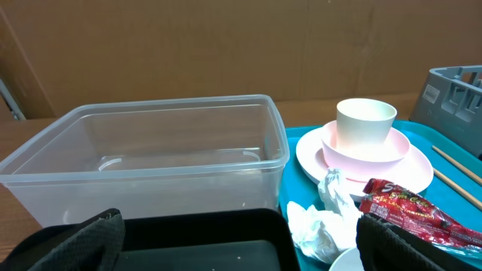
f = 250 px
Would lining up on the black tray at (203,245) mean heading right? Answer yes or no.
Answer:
no
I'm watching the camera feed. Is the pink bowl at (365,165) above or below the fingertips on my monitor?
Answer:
above
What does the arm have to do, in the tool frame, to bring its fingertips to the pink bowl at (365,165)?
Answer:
15.8cm to the right, 9.7cm down, 19.2cm forward
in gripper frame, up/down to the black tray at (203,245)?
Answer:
15.6cm down
